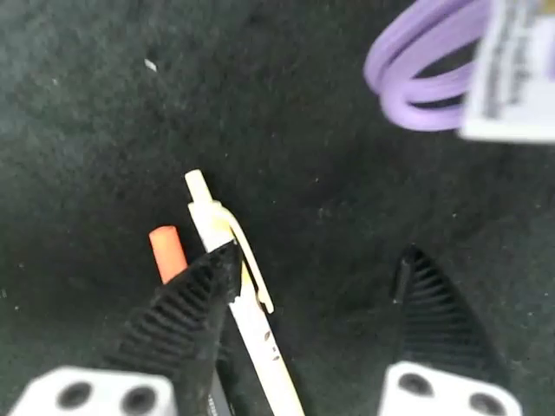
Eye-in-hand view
**In this picture, how far from the camera is the cream pen at [207, 217]?
(1) 0.072 meters
(2) 0.037 meters
(3) 0.139 meters**
3

**Of the two, the spot at pixel [532, 339] and the spot at pixel [258, 74], which one is farther back?
(1) the spot at pixel [258, 74]
(2) the spot at pixel [532, 339]**
2

**Depth reading at the spot at pixel [404, 263]?
(1) 0.058 meters
(2) 0.118 meters**
2

**Range to the spot at pixel [386, 120]?
(1) 0.062 meters
(2) 0.041 meters
(3) 0.138 meters
(4) 0.092 meters**
3

**Estimate the distance that separates the spot at pixel [333, 73] and the cream pen at [207, 217].
(1) 0.066 meters
(2) 0.111 meters**
1

**depth of the spot at pixel [333, 73]
(1) 0.072 meters
(2) 0.134 meters**
2

